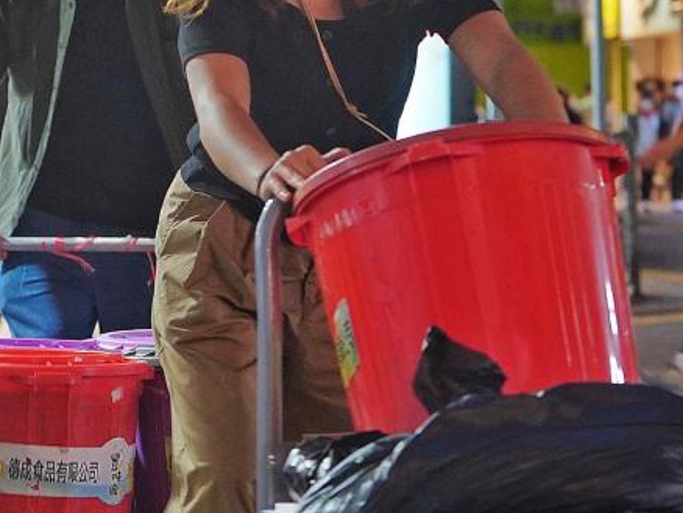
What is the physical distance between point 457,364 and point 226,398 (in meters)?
1.65

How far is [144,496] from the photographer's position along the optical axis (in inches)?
352

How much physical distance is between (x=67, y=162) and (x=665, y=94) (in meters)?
65.0

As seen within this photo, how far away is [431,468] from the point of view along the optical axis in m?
5.34

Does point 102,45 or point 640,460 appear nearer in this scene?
point 640,460

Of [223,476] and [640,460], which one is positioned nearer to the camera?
[640,460]

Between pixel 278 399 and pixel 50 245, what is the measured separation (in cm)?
251

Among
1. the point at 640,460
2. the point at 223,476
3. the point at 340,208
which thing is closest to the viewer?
the point at 640,460

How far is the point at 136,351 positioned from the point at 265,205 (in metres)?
1.69

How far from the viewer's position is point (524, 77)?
7.32 meters

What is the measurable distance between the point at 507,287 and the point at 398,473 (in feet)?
2.85

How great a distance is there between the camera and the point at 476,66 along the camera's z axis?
748cm

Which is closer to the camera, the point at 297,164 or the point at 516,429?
the point at 516,429

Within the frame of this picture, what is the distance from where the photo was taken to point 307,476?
6162 mm

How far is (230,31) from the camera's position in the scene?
7.27m

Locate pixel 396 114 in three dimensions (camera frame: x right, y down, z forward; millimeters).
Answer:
(100, -256, 7636)

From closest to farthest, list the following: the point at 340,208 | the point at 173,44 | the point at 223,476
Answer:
the point at 340,208, the point at 223,476, the point at 173,44

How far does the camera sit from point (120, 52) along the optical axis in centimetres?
982

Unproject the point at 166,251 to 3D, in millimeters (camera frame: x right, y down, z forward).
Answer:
(-319, -9, 7699)

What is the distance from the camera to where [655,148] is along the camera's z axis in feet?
64.2

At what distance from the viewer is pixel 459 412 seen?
5.48 meters

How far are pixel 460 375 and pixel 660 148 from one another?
1403 cm

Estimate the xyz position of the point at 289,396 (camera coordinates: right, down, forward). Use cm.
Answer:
(-10, 26, 771)
